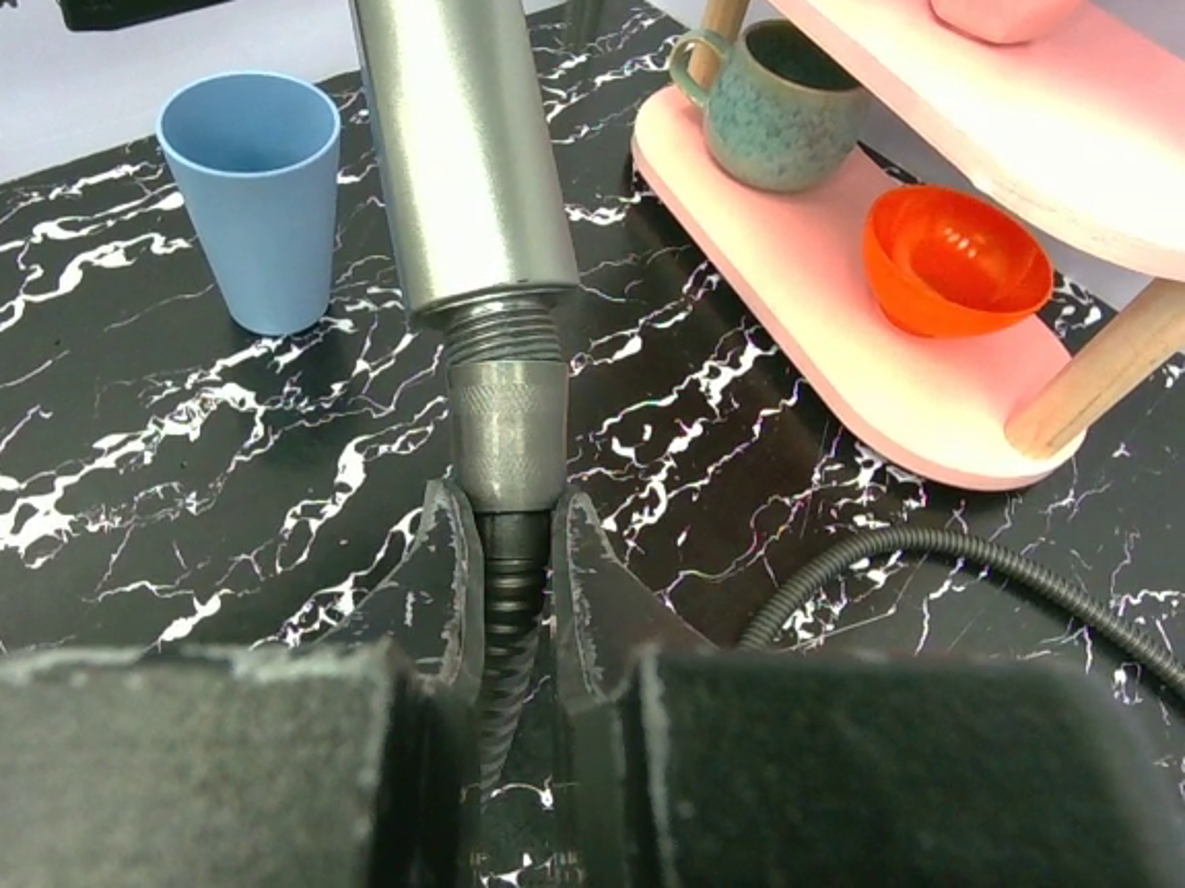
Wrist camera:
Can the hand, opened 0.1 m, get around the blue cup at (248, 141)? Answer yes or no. Yes.
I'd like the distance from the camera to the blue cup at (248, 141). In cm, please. 44.1 cm.
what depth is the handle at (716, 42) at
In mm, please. 565 mm.
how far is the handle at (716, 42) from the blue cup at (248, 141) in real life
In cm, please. 33.0 cm.
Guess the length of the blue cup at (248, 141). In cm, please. 14.1 cm.
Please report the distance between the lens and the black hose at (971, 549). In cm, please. 43.8 cm.
